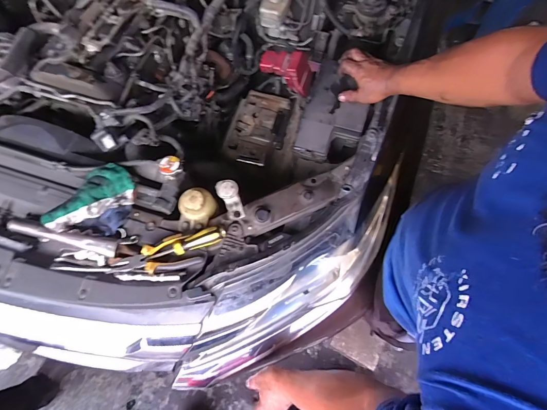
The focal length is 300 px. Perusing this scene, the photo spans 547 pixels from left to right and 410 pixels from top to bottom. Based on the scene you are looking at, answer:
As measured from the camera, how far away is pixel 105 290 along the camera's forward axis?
0.611 m

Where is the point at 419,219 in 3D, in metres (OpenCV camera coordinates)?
(0.206, 0.021, 0.425)

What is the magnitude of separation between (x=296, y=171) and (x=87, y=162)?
1.672 ft

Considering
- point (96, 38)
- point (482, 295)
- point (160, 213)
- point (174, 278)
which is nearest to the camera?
point (482, 295)

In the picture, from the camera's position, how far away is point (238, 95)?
101.8 centimetres

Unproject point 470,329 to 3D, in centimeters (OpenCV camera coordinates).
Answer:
(14.0, 8.9, 21.4)

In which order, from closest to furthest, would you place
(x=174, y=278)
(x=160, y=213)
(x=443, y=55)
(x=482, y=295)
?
(x=482, y=295) → (x=443, y=55) → (x=174, y=278) → (x=160, y=213)

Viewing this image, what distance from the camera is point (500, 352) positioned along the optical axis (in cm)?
18.9

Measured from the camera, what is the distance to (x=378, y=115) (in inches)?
25.42

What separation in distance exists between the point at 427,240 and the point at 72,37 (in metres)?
0.931

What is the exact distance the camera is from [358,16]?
0.744 metres

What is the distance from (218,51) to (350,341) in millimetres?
1226

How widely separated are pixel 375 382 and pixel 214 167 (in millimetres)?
635

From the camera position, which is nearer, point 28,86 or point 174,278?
point 174,278

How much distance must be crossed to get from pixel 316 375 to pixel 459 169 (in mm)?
1736

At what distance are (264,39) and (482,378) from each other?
1.011 metres

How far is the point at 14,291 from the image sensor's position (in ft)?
2.042

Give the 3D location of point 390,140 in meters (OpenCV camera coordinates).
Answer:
(0.788, -0.436, 2.030)

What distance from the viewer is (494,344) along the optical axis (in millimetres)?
194

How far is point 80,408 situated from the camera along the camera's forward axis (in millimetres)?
1493

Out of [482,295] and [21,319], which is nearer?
[482,295]

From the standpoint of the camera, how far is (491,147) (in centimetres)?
185.3

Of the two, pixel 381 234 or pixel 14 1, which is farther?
pixel 14 1
